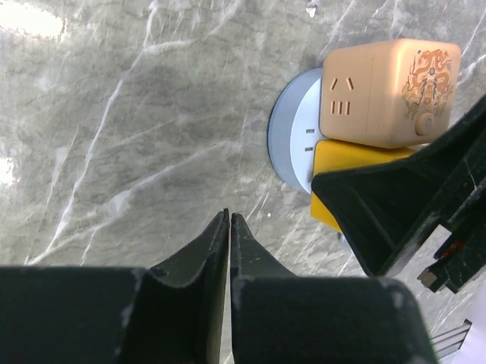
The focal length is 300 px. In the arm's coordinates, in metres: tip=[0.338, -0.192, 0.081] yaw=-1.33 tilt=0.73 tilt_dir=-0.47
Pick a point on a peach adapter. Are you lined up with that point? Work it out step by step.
Peach adapter: pixel (391, 91)
Where the gripper would land if it went straight down: (183, 179)
Gap right in the picture ≈ 0.083 m
Gap up in the picture ≈ 0.061 m
Picture right, in the arm's axes = (cos(yaw), sin(yaw)) = (cos(-1.33), sin(-1.33)) = (0.238, -0.971)
Picture up, in the arm's axes = (-sin(yaw), cos(yaw)) = (0.971, 0.238)
Move = gap right × picture right + gap up × picture up = 0.083 × (0.238, -0.971) + 0.061 × (0.971, 0.238) = (0.079, -0.066) m
Goal = tip + move = (0.338, -0.192) + (0.079, -0.066) = (0.417, -0.258) m
Length of the move = √(0.079² + (-0.066)²) = 0.103 m
Lined up (within 0.02 m)? 0.103 ≥ 0.02, so no
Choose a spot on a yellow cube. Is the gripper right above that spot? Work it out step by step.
Yellow cube: pixel (353, 159)
Where the gripper would land if it went straight down: (183, 179)
Gap right in the picture ≈ 0.083 m
Gap up in the picture ≈ 0.021 m
Picture right, in the arm's axes = (cos(yaw), sin(yaw)) = (cos(-1.33), sin(-1.33)) = (0.238, -0.971)
Picture up, in the arm's axes = (-sin(yaw), cos(yaw)) = (0.971, 0.238)
Move = gap right × picture right + gap up × picture up = 0.083 × (0.238, -0.971) + 0.021 × (0.971, 0.238) = (0.040, -0.076) m
Goal = tip + move = (0.338, -0.192) + (0.040, -0.076) = (0.378, -0.268) m
Length of the move = √(0.040² + (-0.076)²) = 0.086 m
Lined up (within 0.02 m)? 0.086 ≥ 0.02, so no
